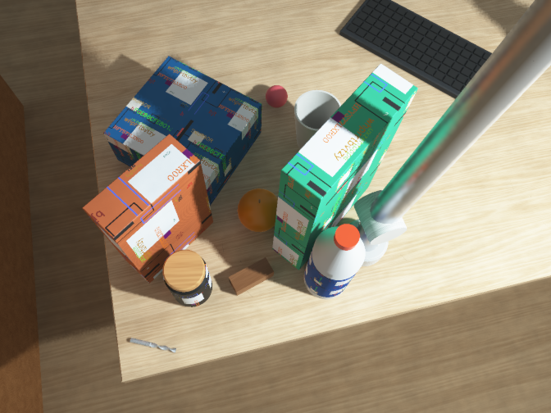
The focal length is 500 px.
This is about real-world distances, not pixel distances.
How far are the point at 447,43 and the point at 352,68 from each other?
0.634 feet

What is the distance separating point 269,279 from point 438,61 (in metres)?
0.526

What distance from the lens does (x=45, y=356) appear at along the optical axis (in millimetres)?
1293

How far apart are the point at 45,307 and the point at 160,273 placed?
736 millimetres

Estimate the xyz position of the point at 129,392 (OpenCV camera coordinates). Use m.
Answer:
(-0.374, 0.474, 1.268)

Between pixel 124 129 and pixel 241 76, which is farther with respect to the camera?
pixel 241 76

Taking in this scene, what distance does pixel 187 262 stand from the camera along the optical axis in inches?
26.51

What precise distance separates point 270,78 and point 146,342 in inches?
20.32

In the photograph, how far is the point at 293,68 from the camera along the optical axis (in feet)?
3.085

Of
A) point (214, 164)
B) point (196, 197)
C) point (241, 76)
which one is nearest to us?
point (196, 197)

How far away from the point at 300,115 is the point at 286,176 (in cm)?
31.8

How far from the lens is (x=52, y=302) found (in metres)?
1.348

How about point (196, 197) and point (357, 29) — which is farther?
point (357, 29)

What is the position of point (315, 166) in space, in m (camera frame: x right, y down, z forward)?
(0.044, -0.043, 0.543)

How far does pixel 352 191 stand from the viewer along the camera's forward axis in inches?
27.89

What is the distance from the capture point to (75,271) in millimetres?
1383

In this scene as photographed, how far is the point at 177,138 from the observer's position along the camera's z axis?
2.526 ft

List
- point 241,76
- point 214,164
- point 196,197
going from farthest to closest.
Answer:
point 241,76 → point 214,164 → point 196,197

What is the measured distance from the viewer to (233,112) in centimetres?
79.2

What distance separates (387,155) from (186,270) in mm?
418

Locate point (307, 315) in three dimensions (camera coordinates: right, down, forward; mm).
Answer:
(48, 168, 761)

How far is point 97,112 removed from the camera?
0.886 meters

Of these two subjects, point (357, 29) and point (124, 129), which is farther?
point (357, 29)
